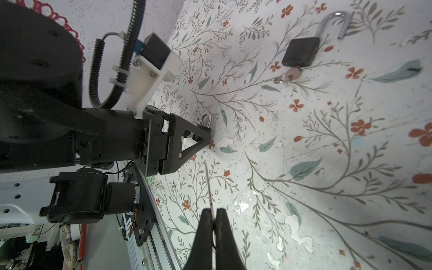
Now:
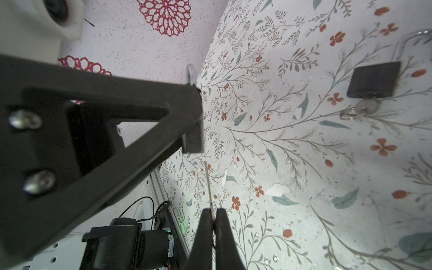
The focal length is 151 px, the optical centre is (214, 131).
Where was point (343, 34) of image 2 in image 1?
[291, 8]
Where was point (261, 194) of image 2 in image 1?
[212, 146]
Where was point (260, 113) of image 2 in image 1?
[220, 78]
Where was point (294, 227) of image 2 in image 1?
[231, 168]
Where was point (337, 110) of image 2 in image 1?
[274, 77]
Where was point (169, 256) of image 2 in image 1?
[135, 202]
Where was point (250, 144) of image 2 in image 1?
[209, 106]
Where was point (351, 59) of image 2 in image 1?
[292, 32]
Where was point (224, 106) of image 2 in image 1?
[191, 69]
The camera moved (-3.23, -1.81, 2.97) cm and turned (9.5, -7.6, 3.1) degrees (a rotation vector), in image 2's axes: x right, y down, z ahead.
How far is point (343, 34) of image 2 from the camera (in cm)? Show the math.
Match in image 1: (291, 8)
Lens distortion: small, but non-square pixels can throw off triangulation
Estimated depth ≈ 18.6 cm
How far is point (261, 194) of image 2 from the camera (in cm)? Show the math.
Match in image 1: (212, 146)
Lens distortion: small
Without the rotation = (212, 146) rotated by (-9.5, 7.6, -3.1) degrees = (234, 172)
Disparity in x = 234 − 261 = -27 px
Pixels from centre = 234 − 214 = 20 px
Depth = (focal length × move right − pixels from centre × move ahead) ÷ disparity = (151 × (-3.23) − 20 × 2.97) ÷ (-27) = (-487.73 − 59.4) ÷ (-27) = -547.13 ÷ (-27) = 20.3 cm
